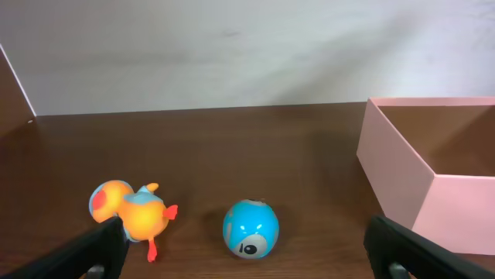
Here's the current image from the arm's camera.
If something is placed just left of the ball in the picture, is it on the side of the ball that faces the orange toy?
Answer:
yes
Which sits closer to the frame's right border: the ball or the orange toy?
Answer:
the ball
